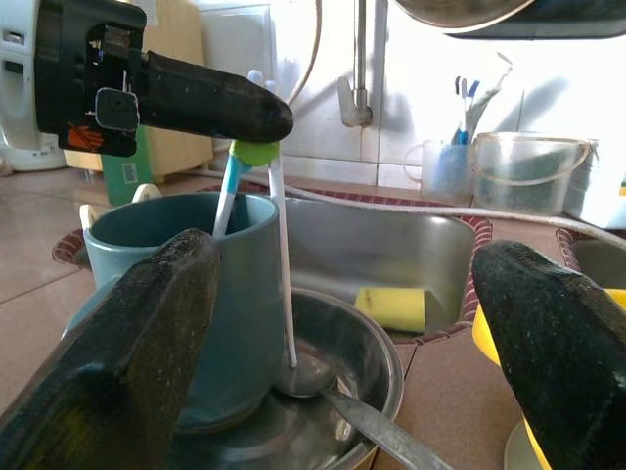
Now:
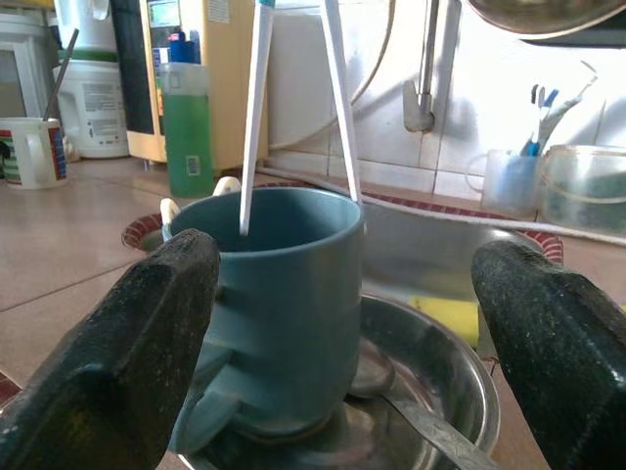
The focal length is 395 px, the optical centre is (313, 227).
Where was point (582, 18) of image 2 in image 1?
[495, 11]
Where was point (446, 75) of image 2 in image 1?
[379, 70]
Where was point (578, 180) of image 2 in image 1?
[502, 165]
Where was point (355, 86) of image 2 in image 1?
[293, 85]
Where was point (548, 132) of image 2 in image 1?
[475, 121]
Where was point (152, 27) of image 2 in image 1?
hidden
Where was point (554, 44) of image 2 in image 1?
[473, 37]
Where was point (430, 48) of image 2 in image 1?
[362, 44]
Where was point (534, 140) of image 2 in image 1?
[462, 129]
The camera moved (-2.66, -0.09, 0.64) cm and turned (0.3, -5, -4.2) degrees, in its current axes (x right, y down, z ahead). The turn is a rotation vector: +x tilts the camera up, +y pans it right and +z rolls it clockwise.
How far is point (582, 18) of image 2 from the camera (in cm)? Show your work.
In image 1: (495, 11)
Lens distortion: small
With the camera's turn undone = (495, 11) rotated by (-0.3, 5, 4.2) degrees = (554, 19)
Disparity in x = 554 - 582 = -28 px
Pixels from centre = 554 - 313 = 241 px
Depth = (focal length * move right - pixels from centre * move ahead) / disparity = (395 * (-2.66) - 241 * 0.64) / (-28) = (-1050.7 - 154.24) / (-28) = -1204.94 / (-28) = 43.0 cm
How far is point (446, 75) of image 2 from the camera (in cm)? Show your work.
In image 1: (379, 70)
Lens distortion: small
With the camera's turn undone = (379, 70) rotated by (-0.3, 5, 4.2) degrees = (426, 76)
Disparity in x = 426 - 446 = -20 px
Pixels from centre = 426 - 313 = 113 px
Depth = (focal length * move right - pixels from centre * move ahead) / disparity = (395 * (-2.66) - 113 * 0.64) / (-20) = (-1050.7 - 72.32) / (-20) = -1123.02 / (-20) = 56.2 cm
